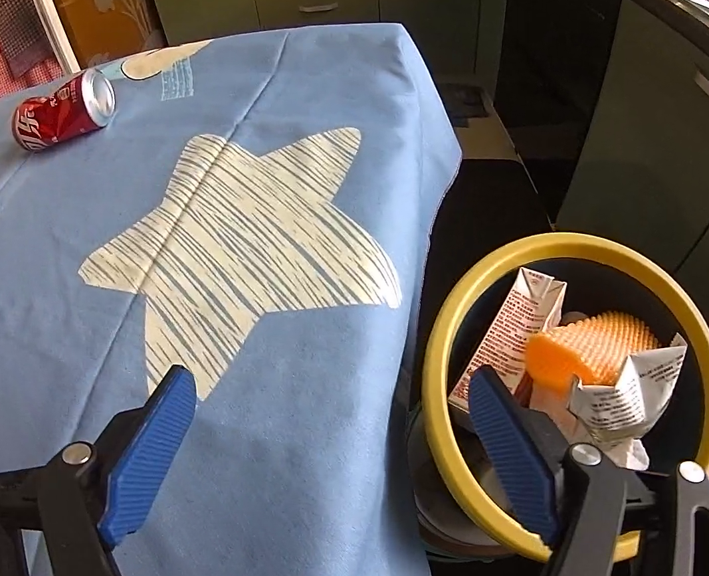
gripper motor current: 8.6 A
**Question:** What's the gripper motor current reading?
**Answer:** 8.6 A

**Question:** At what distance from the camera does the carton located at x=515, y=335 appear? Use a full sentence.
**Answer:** The camera's distance to the carton located at x=515, y=335 comes out to 0.256 m.

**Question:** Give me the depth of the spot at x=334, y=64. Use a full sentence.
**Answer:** The z-distance from the camera to the spot at x=334, y=64 is 0.344 m.

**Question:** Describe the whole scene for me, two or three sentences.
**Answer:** A table with a blue cloth printed with a big cream star fills the left side, and a red drink can lies on its side near the top left. On the right is a round bin with a yellow rim, holding printed cartons or wrappers and an orange netted foam piece. Two dark gripper fingers with blue ribbed pads reach in from the bottom, with dark cabinets behind.

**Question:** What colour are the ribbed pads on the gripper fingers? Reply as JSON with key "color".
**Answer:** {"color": "blue"}

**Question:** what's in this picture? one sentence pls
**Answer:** A gripper with its fingers over a cloth-covered table and a bin of rubbish, with a red can lying on the table.

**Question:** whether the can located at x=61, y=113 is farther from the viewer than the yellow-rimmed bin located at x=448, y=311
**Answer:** Yes

